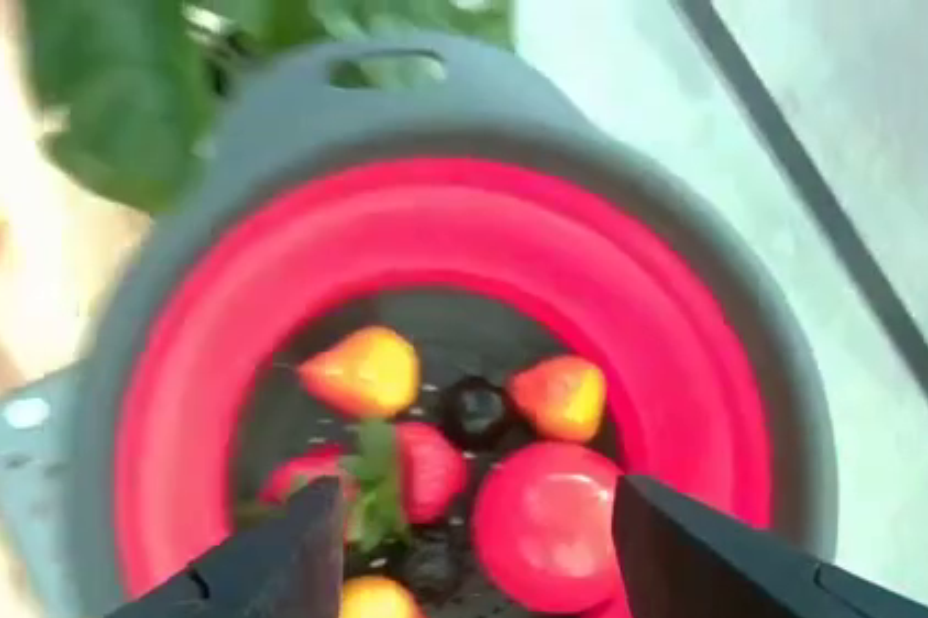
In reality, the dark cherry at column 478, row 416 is 0.9 inches wide.
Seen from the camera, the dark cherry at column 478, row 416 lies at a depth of 9.5 inches.
